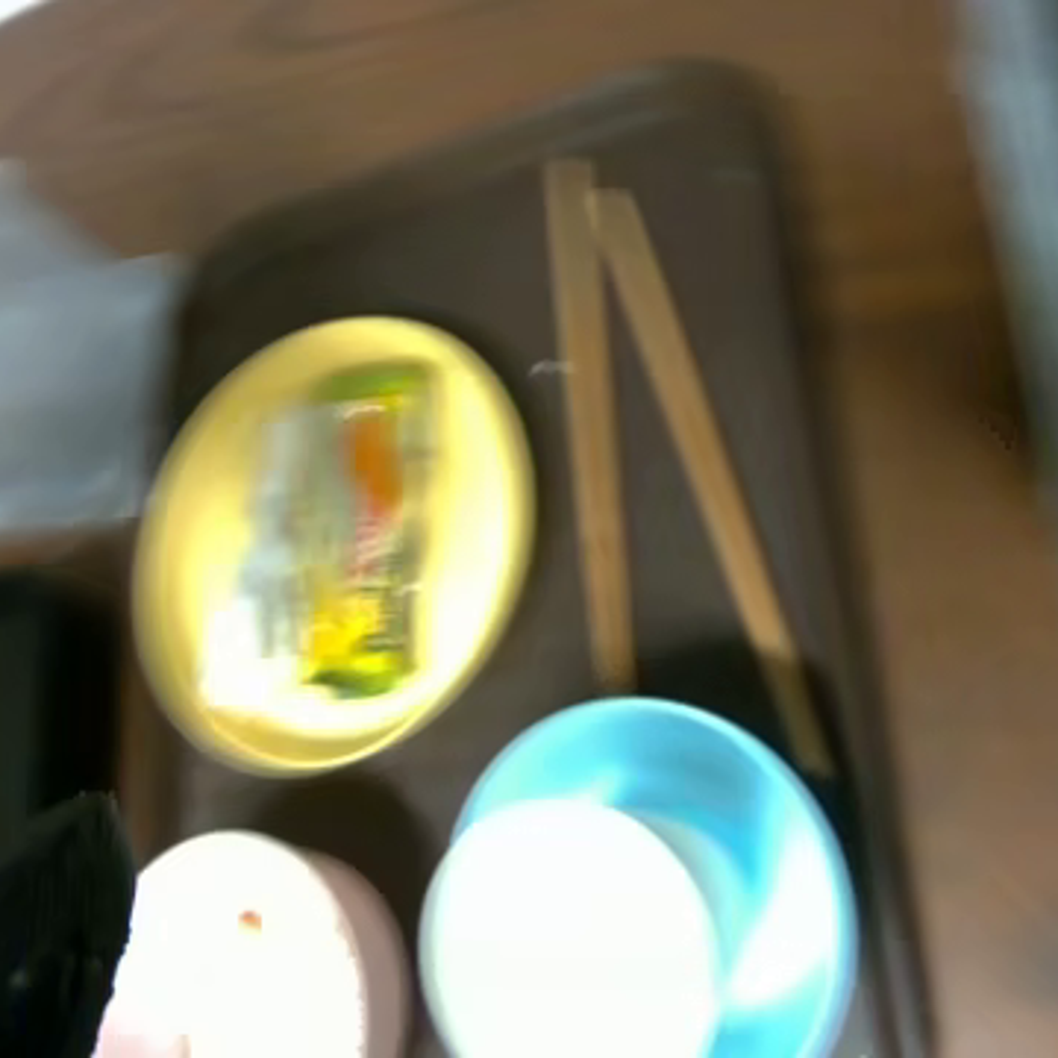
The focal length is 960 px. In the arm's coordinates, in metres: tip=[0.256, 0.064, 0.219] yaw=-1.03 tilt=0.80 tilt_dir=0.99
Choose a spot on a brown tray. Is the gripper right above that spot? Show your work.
Brown tray: at (409, 245)
Where the gripper would land: (881, 825)
Error right in the image ≈ -0.185 m
Error up in the image ≈ 0.244 m
Image right, in the arm's axes = (cos(yaw), sin(yaw)) = (cos(-1.03), sin(-1.03)) = (0.515, -0.857)
Image up, in the arm's axes = (-sin(yaw), cos(yaw)) = (0.857, 0.515)
Move = error right × image right + error up × image up = -0.185 × (0.515, -0.857) + 0.244 × (0.857, 0.515) = (0.114, 0.284) m
Goal = tip + move = (0.256, 0.064) + (0.114, 0.284) = (0.370, 0.348) m
Length of the move = √(0.114² + 0.284²) = 0.306 m
Lined up (within 0.02 m)? 0.306 ≥ 0.02, so no
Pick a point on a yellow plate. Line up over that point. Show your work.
Yellow plate: at (286, 733)
Where the gripper would land: (881, 825)
Error right in the image ≈ -0.228 m
Error up in the image ≈ 0.031 m
Image right, in the arm's axes = (cos(yaw), sin(yaw)) = (cos(-1.03), sin(-1.03)) = (0.515, -0.857)
Image up, in the arm's axes = (-sin(yaw), cos(yaw)) = (0.857, 0.515)
Move = error right × image right + error up × image up = -0.228 × (0.515, -0.857) + 0.031 × (0.857, 0.515) = (-0.091, 0.211) m
Goal = tip + move = (0.256, 0.064) + (-0.091, 0.211) = (0.165, 0.275) m
Length of the move = √((-0.091)² + 0.211²) = 0.230 m
Already lined up (within 0.02 m)? 0.230 ≥ 0.02, so no
